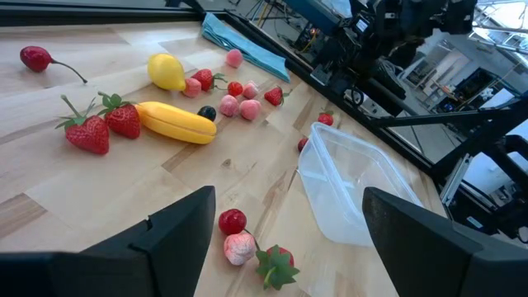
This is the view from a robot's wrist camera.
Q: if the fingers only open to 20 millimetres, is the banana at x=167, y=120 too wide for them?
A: yes
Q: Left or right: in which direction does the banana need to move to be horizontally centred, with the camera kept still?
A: right
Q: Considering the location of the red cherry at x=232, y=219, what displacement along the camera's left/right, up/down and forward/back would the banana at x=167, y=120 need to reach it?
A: 85 millimetres to the right, 112 millimetres down and 44 millimetres back
